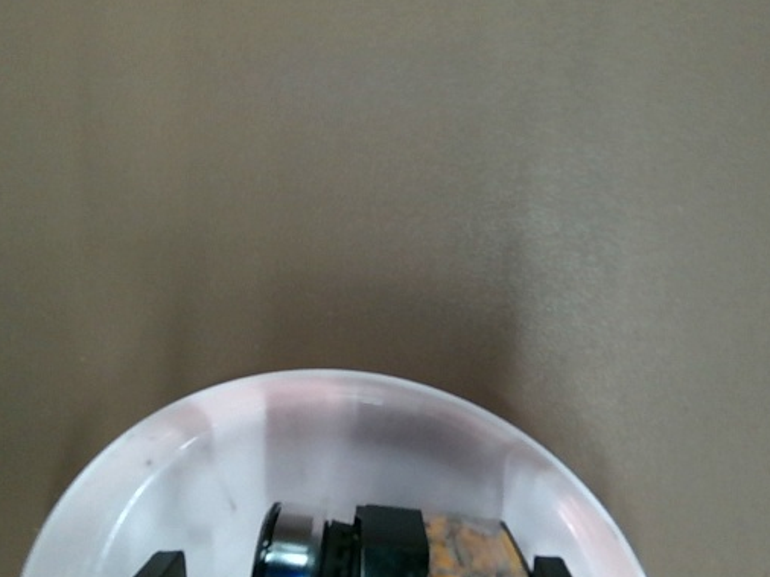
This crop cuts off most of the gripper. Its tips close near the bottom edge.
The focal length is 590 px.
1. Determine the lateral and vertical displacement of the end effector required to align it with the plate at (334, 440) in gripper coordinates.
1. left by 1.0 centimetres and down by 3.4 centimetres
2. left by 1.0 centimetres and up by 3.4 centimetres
2
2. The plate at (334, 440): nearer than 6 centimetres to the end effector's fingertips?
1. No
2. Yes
2
